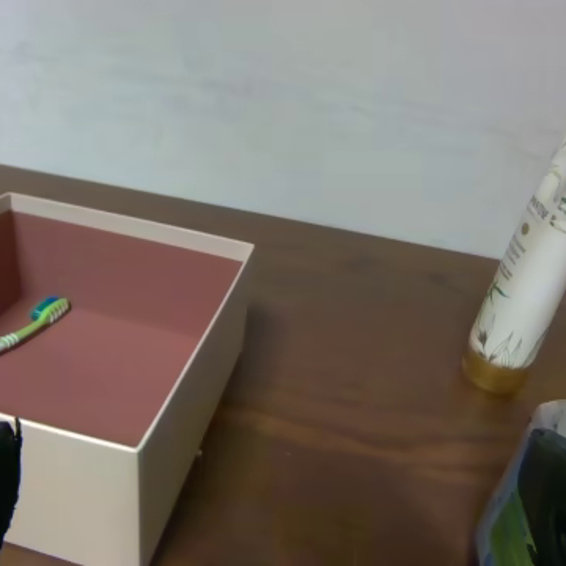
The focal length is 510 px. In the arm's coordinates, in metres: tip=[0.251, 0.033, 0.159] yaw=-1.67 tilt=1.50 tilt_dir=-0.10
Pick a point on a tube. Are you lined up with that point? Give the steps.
Tube: pixel (547, 253)
Going straight down, the gripper lands: below the picture
Offset right in the picture ≈ 0.180 m
Offset up in the picture ≈ 0.226 m
Picture right, in the arm's axes = (cos(yaw), sin(yaw)) = (cos(-1.67), sin(-1.67)) = (-0.099, -0.995)
Picture up, in the arm's axes = (-sin(yaw), cos(yaw)) = (0.995, -0.099)
Move = offset right * picture right + offset up * picture up = 0.180 * (-0.099, -0.995) + 0.226 * (0.995, -0.099) = (0.207, -0.201) m
New position = tip + move = (0.251, 0.033) + (0.207, -0.201) = (0.458, -0.168) m
Distance to move = sqrt(0.207^2 + (-0.201)^2) = 0.289 m
Lined up (within 0.02 m)? 0.289 >= 0.02, so no
